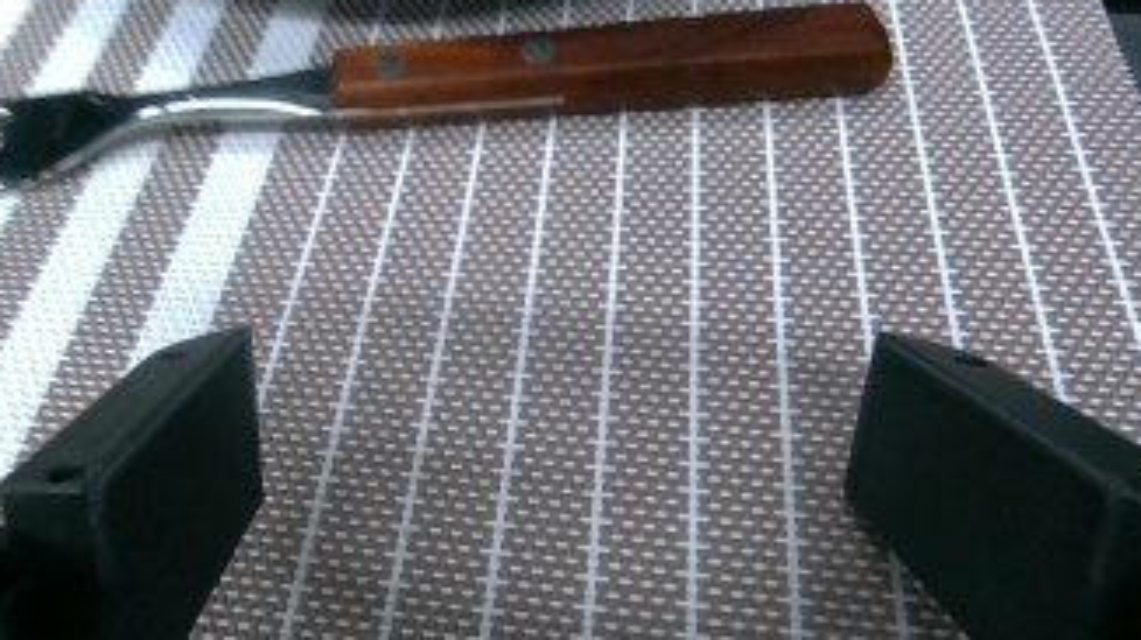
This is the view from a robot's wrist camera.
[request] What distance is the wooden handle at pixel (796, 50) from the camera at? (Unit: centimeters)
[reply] 13.2
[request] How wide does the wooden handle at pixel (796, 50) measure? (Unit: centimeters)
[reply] 1.4
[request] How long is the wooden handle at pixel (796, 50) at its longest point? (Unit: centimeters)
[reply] 9.8
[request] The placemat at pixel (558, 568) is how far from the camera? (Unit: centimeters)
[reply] 10.0
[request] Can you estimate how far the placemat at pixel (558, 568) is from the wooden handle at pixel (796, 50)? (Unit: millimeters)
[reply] 97
